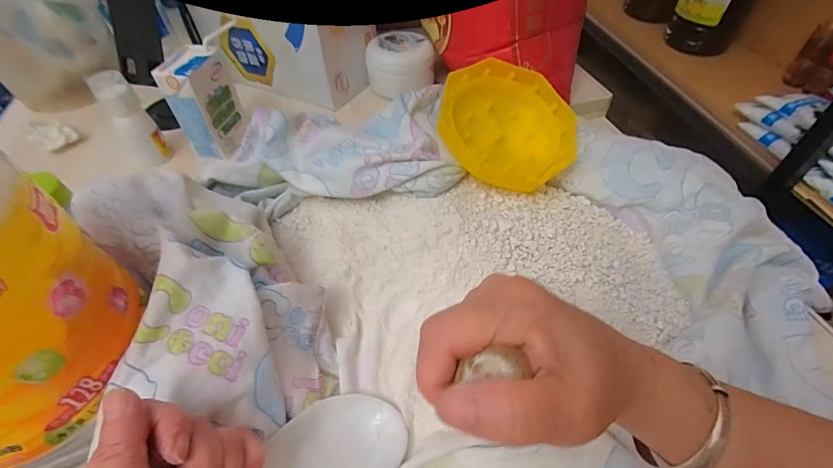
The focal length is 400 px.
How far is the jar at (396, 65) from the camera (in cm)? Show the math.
Edge pixels: (365, 60), (435, 60)
Real span ~ 9.5 cm
Span in the image = 435 - 365 = 70 px
Distance = focal length * real span / span in the image = 400 * 9.5 / 70 = 54.3 cm
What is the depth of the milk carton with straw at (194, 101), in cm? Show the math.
Edge pixels: (176, 52), (231, 155)
Real span ~ 13.2 cm
Span in the image = sqrt((231 - 176)**2 + (155 - 52)**2) = 117 px
Distance = focal length * real span / span in the image = 400 * 13.2 / 117 = 45.1 cm
